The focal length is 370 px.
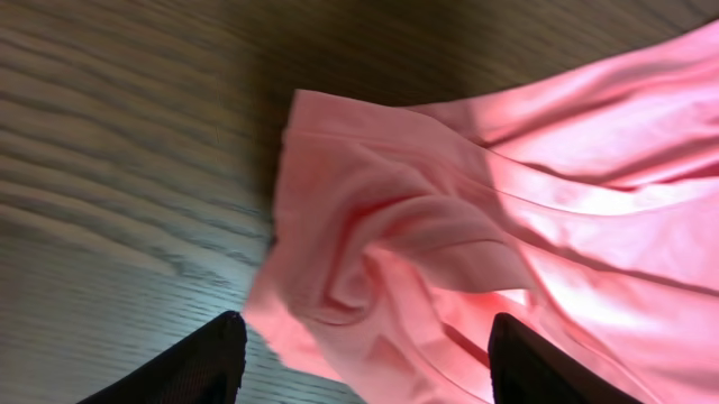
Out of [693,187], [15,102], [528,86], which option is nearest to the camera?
[15,102]

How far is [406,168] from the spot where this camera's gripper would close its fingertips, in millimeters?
86

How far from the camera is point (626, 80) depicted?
0.187m

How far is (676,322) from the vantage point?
0.217 meters

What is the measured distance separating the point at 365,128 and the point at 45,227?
0.468 ft

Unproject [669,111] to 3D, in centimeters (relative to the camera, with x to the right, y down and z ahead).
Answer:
(16.5, -4.9, 19.5)

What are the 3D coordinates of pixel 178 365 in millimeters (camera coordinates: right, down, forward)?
(-33, 29, 65)

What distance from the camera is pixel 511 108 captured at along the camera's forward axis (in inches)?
7.05

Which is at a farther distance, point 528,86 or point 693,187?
point 693,187

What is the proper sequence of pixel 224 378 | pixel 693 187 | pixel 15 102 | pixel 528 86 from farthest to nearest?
pixel 693 187, pixel 528 86, pixel 15 102, pixel 224 378

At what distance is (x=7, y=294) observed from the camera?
15.3cm

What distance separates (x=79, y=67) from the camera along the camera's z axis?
145 mm

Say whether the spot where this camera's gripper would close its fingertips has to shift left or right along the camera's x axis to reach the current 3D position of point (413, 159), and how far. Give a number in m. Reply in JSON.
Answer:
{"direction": "right", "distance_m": 0.025}

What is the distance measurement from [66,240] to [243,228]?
2.88 inches

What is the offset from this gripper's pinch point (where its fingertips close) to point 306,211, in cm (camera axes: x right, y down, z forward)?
(-2.3, -3.0, 6.3)

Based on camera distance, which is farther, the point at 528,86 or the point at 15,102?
the point at 528,86

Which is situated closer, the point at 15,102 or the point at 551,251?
the point at 15,102

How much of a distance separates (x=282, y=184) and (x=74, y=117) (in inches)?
3.46

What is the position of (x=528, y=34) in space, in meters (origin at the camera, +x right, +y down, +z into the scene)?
(0.080, -0.082, 0.175)

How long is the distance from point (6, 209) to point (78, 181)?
1.17 inches

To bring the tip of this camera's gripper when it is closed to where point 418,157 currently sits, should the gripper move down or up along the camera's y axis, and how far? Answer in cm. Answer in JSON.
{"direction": "up", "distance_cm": 5.5}

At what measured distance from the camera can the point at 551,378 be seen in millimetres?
65

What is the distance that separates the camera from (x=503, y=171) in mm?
183

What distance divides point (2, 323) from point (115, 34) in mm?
132

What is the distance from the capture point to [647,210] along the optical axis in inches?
7.92

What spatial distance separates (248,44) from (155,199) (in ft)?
0.256

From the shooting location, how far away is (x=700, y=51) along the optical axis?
192mm
